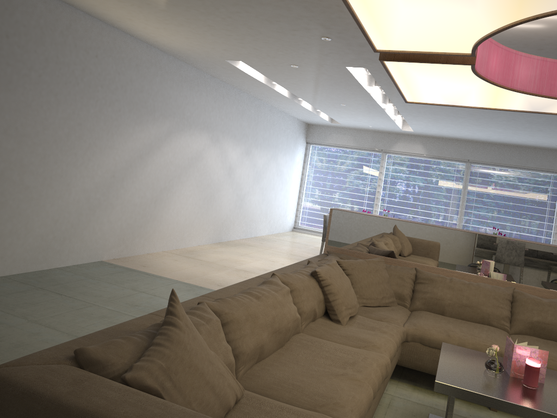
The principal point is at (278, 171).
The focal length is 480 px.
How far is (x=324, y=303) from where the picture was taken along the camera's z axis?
2.96m

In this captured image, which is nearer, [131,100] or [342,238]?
[342,238]

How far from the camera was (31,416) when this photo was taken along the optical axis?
45.3 inches

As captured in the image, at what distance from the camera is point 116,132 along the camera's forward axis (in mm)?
5275

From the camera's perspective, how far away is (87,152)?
492 cm

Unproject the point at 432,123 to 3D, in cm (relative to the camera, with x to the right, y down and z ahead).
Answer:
(266, -82, 833)

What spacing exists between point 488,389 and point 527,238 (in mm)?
8363

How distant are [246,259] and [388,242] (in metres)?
3.07

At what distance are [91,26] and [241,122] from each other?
3.56 meters

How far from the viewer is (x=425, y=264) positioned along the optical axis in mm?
3880

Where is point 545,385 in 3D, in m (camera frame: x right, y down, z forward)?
(1.29, 1.03, 2.33)

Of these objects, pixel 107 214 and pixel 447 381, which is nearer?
pixel 447 381

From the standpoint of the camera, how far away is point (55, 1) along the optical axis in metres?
4.32

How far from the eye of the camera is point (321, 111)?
28.9 ft

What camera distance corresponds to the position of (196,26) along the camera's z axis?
4.55 meters

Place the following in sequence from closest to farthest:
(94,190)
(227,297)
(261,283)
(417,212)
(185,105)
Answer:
(227,297) → (261,283) → (94,190) → (185,105) → (417,212)

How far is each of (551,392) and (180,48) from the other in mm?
4732

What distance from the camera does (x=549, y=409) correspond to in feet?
6.70

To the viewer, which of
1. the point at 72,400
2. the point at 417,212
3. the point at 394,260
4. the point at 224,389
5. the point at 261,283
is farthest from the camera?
the point at 417,212

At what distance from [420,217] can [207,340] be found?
905cm

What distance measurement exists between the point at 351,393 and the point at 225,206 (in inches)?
238

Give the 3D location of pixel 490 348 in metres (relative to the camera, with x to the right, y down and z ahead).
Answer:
(1.06, 0.88, 2.40)

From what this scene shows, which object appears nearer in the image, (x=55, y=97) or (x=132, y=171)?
(x=55, y=97)
